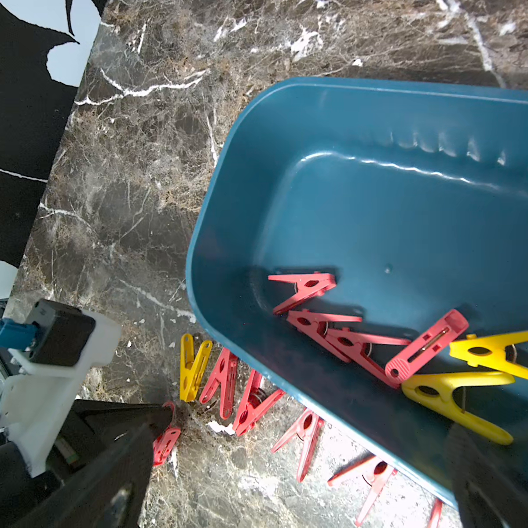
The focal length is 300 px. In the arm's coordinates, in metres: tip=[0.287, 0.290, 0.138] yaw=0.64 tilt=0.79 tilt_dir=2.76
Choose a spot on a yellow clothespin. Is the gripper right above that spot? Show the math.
Yellow clothespin: at (428, 389)
Spot straight below the gripper: (370, 391)
Offset right in the picture ≈ 0.030 m
Offset up in the picture ≈ 0.000 m
Picture right, in the arm's axes = (cos(yaw), sin(yaw)) = (cos(0.64), sin(0.64)) = (0.802, 0.597)
Picture up, in the arm's axes = (-sin(yaw), cos(yaw)) = (-0.597, 0.802)
Move = offset right · picture right + offset up · picture up = 0.030 · (0.802, 0.597) + 0.000 · (-0.597, 0.802) = (0.024, 0.018) m
New position = tip + move = (0.287, 0.290) + (0.024, 0.018) = (0.311, 0.308) m
Distance to move = √(0.024² + 0.018²) = 0.030 m
Lined up (within 0.02 m)? 0.030 ≥ 0.02, so no
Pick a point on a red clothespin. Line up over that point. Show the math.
Red clothespin: at (308, 424)
Spot straight below the gripper: (370, 391)
Offset right in the picture ≈ -0.053 m
Offset up in the picture ≈ -0.030 m
Picture right, in the arm's axes = (cos(yaw), sin(yaw)) = (cos(0.64), sin(0.64)) = (0.802, 0.597)
Picture up, in the arm's axes = (-sin(yaw), cos(yaw)) = (-0.597, 0.802)
Move = offset right · picture right + offset up · picture up = -0.053 · (0.802, 0.597) + (-0.030) · (-0.597, 0.802) = (-0.025, -0.056) m
New position = tip + move = (0.287, 0.290) + (-0.025, -0.056) = (0.262, 0.234) m
Distance to move = √((-0.025)² + (-0.056)²) = 0.061 m
Lined up already (within 0.02 m)? 0.061 ≥ 0.02, so no
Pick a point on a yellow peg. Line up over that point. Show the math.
Yellow peg: at (193, 364)
Spot straight below the gripper: (370, 391)
Offset right in the picture ≈ -0.166 m
Offset up in the picture ≈ 0.004 m
Picture right, in the arm's axes = (cos(yaw), sin(yaw)) = (cos(0.64), sin(0.64)) = (0.802, 0.597)
Picture up, in the arm's axes = (-sin(yaw), cos(yaw)) = (-0.597, 0.802)
Move = offset right · picture right + offset up · picture up = -0.166 · (0.802, 0.597) + 0.004 · (-0.597, 0.802) = (-0.136, -0.096) m
New position = tip + move = (0.287, 0.290) + (-0.136, -0.096) = (0.151, 0.194) m
Distance to move = √((-0.136)² + (-0.096)²) = 0.166 m
Lined up already (within 0.02 m)? 0.166 ≥ 0.02, so no
